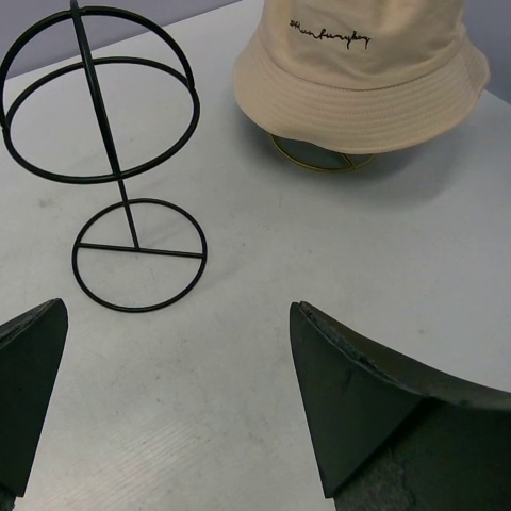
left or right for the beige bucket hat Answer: right
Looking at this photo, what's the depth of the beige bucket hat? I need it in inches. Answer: around 14.8 in
